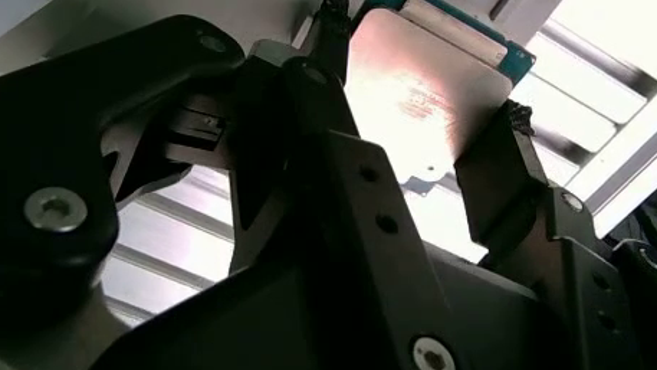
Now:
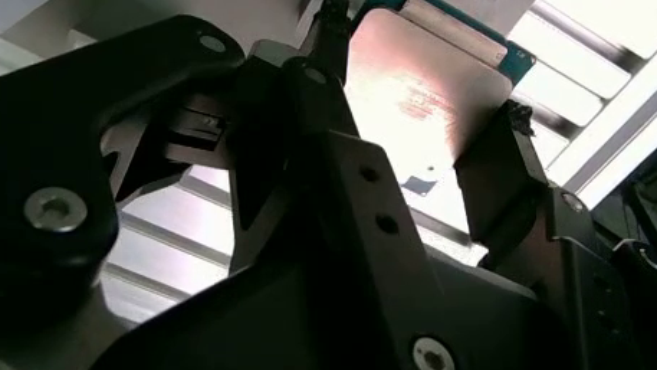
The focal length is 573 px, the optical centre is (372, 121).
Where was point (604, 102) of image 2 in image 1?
[618, 128]
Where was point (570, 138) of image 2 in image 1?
[580, 165]
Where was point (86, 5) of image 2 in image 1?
[61, 27]
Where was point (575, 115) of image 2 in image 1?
[587, 141]
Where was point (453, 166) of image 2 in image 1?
moved
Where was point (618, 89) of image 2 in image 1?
[633, 114]
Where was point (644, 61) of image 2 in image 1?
out of view
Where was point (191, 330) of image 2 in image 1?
on the gripper
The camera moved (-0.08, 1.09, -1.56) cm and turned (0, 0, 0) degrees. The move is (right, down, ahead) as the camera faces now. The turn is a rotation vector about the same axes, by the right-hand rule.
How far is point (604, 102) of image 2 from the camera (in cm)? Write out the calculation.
In image 1: (618, 128)
Lens distortion: small
Without the rotation = (618, 128) rotated by (0, 0, 0) degrees = (618, 128)
Disparity in y = 128 - 102 = 26 px
Pixels from centre = 128 - 121 = 7 px
Depth = (focal length * move down - pixels from centre * move ahead) / disparity = (573 * 1.09 - 7 * (-1.56)) / 26 = (624.57 - (-10.92)) / 26 = 635.49 / 26 = 24.4 cm
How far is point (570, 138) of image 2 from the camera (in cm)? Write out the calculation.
In image 1: (580, 165)
Lens distortion: small
Without the rotation = (580, 165) rotated by (0, 0, 0) degrees = (580, 165)
Disparity in y = 165 - 138 = 27 px
Pixels from centre = 165 - 121 = 44 px
Depth = (focal length * move down - pixels from centre * move ahead) / disparity = (573 * 1.09 - 44 * (-1.56)) / 27 = (624.57 - (-68.64)) / 27 = 693.21 / 27 = 25.7 cm
